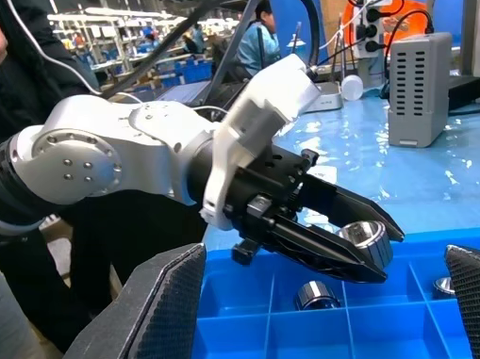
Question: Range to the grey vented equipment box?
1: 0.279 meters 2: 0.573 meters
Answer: 2

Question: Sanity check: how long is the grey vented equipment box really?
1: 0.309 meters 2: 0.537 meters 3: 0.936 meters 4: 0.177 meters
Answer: 4

